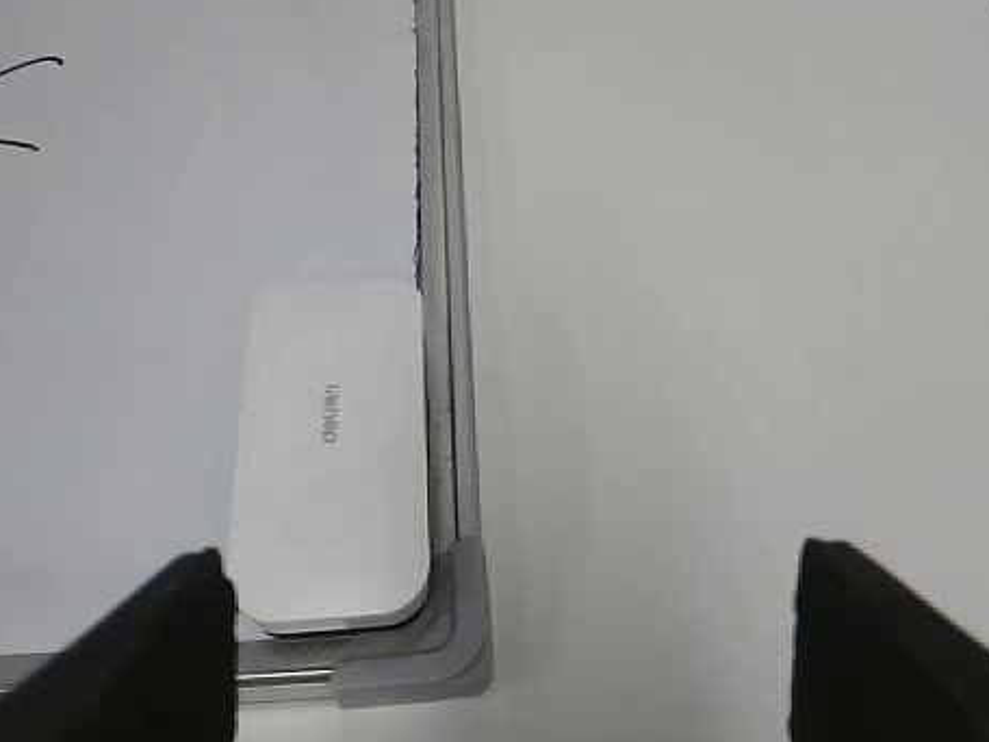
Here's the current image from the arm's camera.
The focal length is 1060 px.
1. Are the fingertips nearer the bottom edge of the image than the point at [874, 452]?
yes
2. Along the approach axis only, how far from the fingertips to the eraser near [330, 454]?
21.3 centimetres
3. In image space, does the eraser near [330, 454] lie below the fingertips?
no
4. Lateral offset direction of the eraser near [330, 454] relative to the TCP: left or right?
left
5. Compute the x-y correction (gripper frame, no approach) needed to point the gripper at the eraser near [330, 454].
5.6 centimetres to the left, then 9.0 centimetres down
